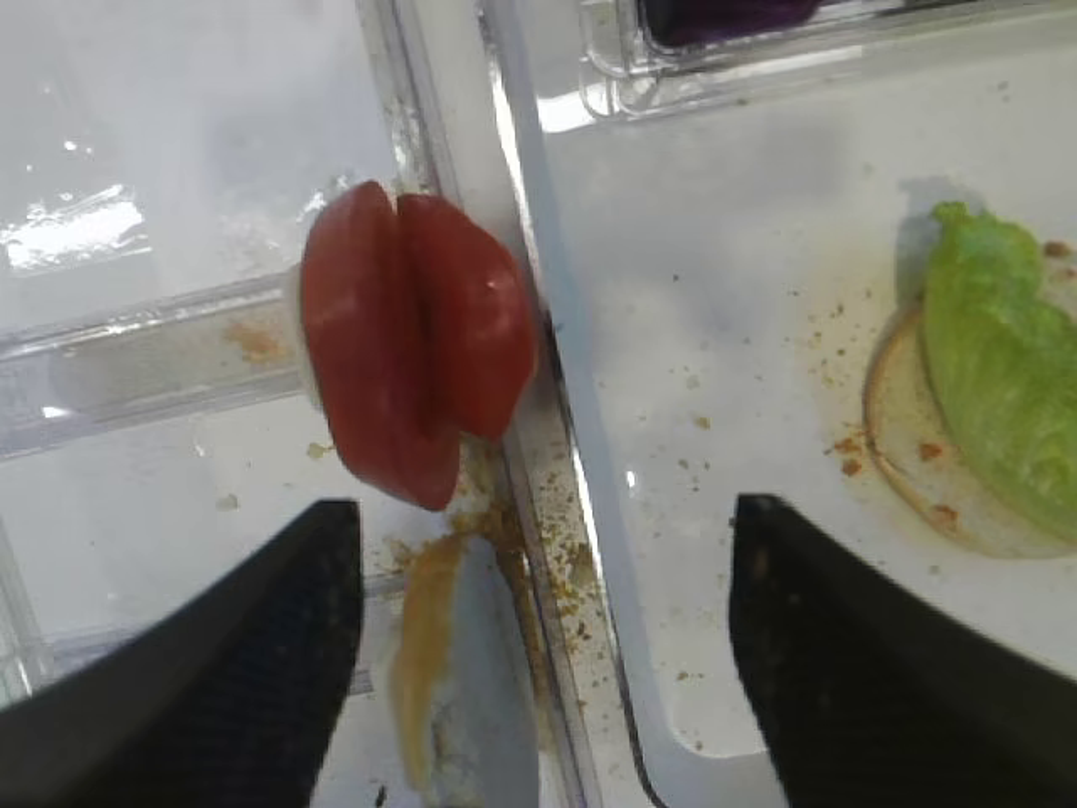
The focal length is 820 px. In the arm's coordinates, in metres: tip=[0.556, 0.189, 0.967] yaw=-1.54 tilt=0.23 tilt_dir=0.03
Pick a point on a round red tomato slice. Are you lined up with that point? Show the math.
Round red tomato slice: pixel (394, 433)
Spot straight below the gripper: (539, 391)
Error right in the picture ≈ -0.033 m
Error up in the picture ≈ 0.004 m
Picture right, in the arm's axes = (cos(yaw), sin(yaw)) = (cos(-1.54), sin(-1.54)) = (0.031, -1.000)
Picture up, in the arm's axes = (-sin(yaw), cos(yaw)) = (1.000, 0.031)
Move = error right · picture right + error up · picture up = -0.033 · (0.031, -1.000) + 0.004 · (1.000, 0.031) = (0.003, 0.033) m
New position = tip + move = (0.556, 0.189) + (0.003, 0.033) = (0.559, 0.222) m
Distance to move = √(0.003² + 0.033²) = 0.033 m
Lined up (within 0.02 m)? 0.033 ≥ 0.02, so no
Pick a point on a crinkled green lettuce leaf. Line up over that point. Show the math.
Crinkled green lettuce leaf: pixel (1000, 345)
Spot straight below the gripper: (539, 391)
Error right in the picture ≈ 0.121 m
Error up in the picture ≈ 0.018 m
Picture right, in the arm's axes = (cos(yaw), sin(yaw)) = (cos(-1.54), sin(-1.54)) = (0.031, -1.000)
Picture up, in the arm's axes = (-sin(yaw), cos(yaw)) = (1.000, 0.031)
Move = error right · picture right + error up · picture up = 0.121 · (0.031, -1.000) + 0.018 · (1.000, 0.031) = (0.022, -0.120) m
New position = tip + move = (0.556, 0.189) + (0.022, -0.120) = (0.578, 0.069) m
Distance to move = √(0.022² + (-0.120)²) = 0.122 m
Lined up before the move (within 0.02 m)? 0.122 ≥ 0.02, so no
